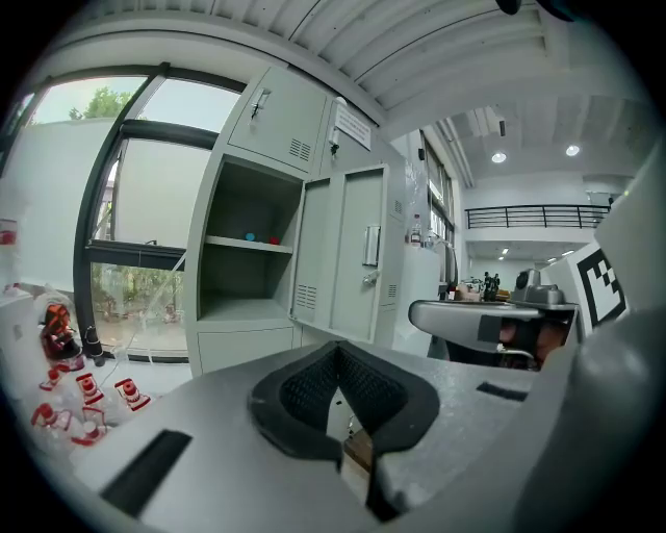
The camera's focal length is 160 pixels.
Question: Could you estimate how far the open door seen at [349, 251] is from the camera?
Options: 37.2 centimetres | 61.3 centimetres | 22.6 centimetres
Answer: 37.2 centimetres

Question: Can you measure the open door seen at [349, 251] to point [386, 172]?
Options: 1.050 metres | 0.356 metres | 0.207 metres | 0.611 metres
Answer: 0.207 metres

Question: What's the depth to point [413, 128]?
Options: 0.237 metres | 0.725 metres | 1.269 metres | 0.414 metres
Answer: 1.269 metres

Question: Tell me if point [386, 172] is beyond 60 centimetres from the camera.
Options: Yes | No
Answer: No

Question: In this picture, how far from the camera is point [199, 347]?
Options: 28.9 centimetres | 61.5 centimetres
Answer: 28.9 centimetres

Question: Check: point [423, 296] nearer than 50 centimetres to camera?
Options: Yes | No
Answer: No

